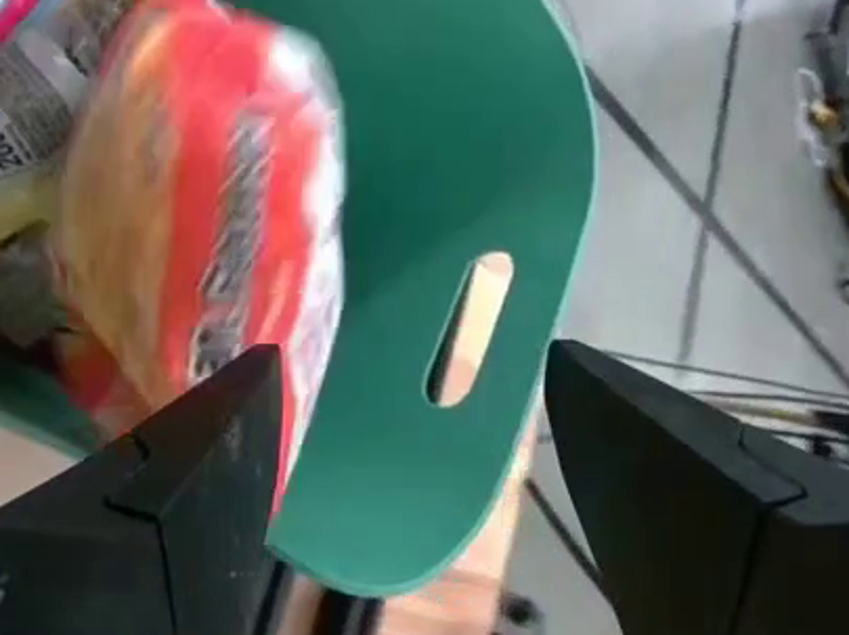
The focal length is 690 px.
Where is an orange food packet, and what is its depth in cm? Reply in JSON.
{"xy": [202, 206], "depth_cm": 13.9}
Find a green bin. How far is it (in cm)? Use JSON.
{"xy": [390, 206], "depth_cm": 28.8}
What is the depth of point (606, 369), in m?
0.097
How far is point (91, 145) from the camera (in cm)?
14.7
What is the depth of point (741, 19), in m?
2.851
